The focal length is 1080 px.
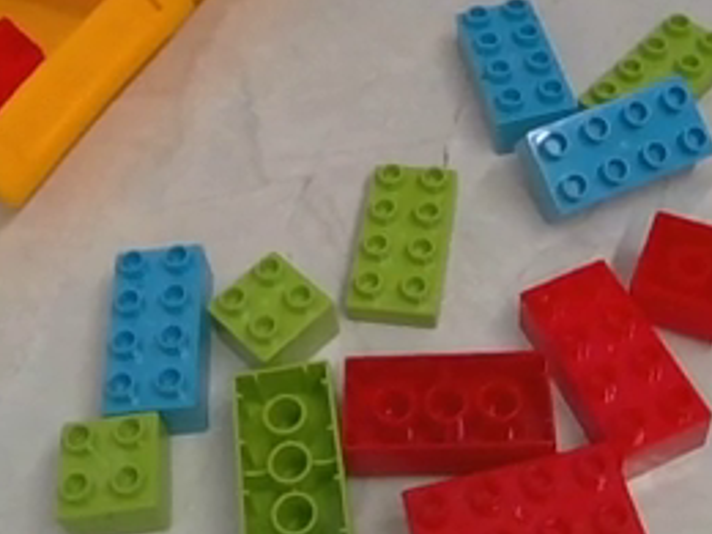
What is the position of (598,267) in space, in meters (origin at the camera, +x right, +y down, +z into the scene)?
(0.080, -0.001, 0.362)

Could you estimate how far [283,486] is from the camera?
33.0cm

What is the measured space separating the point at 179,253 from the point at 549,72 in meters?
0.157

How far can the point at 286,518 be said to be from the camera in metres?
0.330

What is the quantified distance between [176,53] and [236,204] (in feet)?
0.305

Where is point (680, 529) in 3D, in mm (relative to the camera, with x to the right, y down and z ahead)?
(95, 76, 330)

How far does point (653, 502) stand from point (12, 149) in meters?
0.252

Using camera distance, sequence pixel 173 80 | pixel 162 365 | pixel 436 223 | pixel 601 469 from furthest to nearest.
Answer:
pixel 173 80
pixel 436 223
pixel 162 365
pixel 601 469

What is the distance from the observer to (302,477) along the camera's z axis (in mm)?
328

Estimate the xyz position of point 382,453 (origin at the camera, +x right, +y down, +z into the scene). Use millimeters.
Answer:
(8, 55, 332)

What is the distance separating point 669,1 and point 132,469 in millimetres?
293

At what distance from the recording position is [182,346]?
359mm

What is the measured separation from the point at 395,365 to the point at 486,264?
0.064 m

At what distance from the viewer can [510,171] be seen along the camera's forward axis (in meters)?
0.412

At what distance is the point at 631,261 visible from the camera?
0.384m

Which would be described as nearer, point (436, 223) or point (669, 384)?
point (669, 384)

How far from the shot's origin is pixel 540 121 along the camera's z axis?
40.4 centimetres

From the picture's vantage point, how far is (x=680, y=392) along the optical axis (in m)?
0.333

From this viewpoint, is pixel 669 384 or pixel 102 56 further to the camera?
pixel 102 56

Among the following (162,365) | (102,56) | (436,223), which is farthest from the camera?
(102,56)

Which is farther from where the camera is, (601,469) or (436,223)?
(436,223)

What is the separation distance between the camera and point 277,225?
410 mm

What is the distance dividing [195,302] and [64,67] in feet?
0.378
